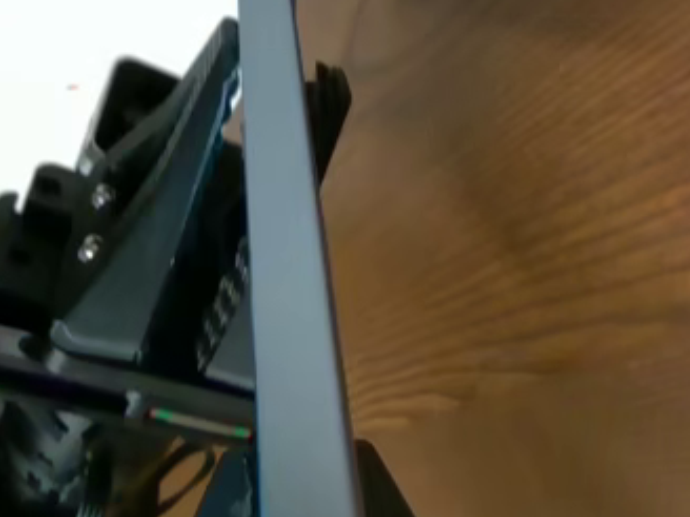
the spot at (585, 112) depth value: 13.2 inches
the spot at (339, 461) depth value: 2.8 inches
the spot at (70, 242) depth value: 6.6 inches
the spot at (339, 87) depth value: 5.9 inches
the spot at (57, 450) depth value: 7.5 inches
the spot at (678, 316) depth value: 12.1 inches
